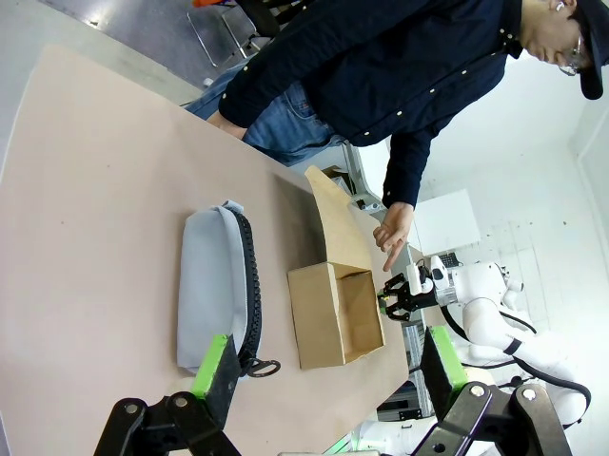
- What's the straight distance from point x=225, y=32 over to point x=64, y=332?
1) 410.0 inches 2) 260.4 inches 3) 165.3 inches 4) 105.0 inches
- 4
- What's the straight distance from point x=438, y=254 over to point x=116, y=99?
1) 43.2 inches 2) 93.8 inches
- 2
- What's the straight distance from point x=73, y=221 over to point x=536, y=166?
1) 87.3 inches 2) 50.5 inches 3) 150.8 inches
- 3
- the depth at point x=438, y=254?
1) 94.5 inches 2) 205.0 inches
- 1
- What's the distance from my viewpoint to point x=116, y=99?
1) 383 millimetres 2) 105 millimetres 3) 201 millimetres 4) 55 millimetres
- 1
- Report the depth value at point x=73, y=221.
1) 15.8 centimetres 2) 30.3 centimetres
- 2
